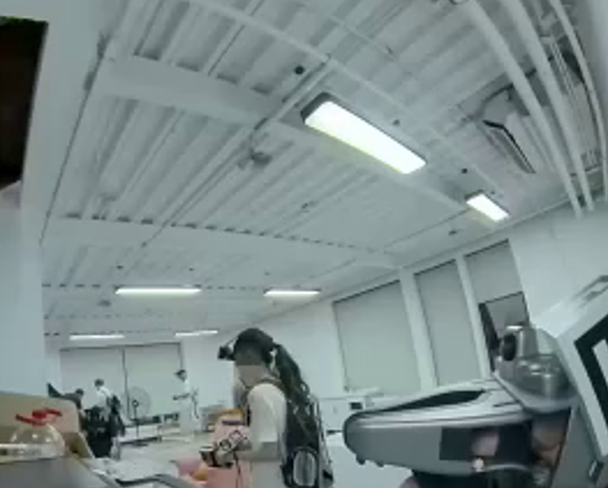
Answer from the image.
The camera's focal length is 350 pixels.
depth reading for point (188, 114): 7 ft.
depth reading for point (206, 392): 16 ft.
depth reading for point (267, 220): 13 ft.
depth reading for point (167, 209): 10 ft.
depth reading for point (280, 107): 7 ft.
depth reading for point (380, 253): 19 ft.
